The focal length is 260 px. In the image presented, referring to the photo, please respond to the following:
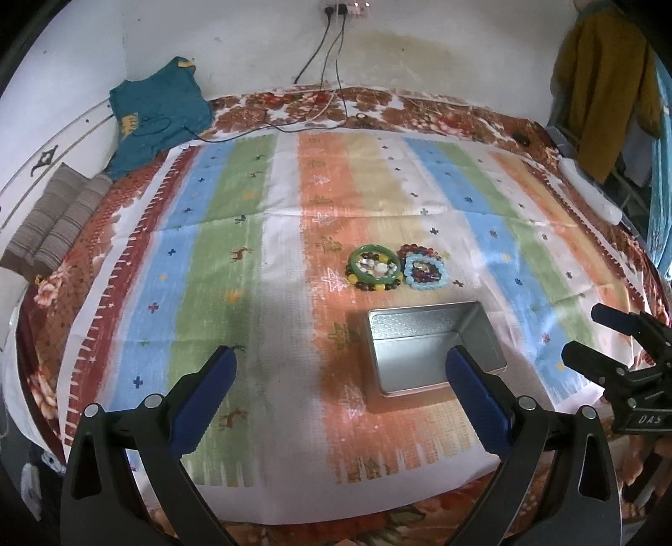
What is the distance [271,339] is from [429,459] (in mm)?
222

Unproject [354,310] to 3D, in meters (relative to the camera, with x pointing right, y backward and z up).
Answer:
(0.018, -0.330, -0.042)

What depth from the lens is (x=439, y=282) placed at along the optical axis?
1.201ft

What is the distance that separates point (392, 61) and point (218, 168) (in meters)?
0.834

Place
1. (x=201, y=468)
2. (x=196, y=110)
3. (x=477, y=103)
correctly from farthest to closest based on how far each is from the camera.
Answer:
(x=477, y=103) > (x=196, y=110) > (x=201, y=468)

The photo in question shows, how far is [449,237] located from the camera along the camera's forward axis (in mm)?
428

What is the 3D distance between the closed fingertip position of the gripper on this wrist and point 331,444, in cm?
15.6

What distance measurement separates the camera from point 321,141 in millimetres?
628

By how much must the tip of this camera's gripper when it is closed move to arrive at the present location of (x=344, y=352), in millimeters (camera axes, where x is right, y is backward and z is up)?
(5, -158, -52)

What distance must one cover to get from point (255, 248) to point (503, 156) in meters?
0.921

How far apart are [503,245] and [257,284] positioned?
0.448 m

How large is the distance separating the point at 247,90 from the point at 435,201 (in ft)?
2.989

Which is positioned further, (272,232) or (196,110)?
(196,110)

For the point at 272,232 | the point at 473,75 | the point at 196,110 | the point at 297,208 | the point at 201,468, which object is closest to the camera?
the point at 201,468

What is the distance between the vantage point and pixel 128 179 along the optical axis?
0.509 m

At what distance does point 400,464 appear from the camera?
203mm

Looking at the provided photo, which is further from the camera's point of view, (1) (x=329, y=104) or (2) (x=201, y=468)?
(1) (x=329, y=104)

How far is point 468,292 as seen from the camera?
0.357m

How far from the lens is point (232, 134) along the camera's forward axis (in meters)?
0.667

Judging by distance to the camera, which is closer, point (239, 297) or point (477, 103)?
point (239, 297)

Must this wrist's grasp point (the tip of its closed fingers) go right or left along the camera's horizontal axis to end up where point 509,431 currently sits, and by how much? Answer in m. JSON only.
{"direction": "right", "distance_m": 0.052}

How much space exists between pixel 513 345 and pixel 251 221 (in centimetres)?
45.5

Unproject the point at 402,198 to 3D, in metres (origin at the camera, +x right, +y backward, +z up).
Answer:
(0.123, -0.487, 0.155)

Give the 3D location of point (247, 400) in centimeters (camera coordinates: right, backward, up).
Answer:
(-10.0, -24.0, -13.1)

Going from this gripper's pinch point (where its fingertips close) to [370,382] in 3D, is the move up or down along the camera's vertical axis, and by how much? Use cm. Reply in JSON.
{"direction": "down", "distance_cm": 6.8}

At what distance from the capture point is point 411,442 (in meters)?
0.220

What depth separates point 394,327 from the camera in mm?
286
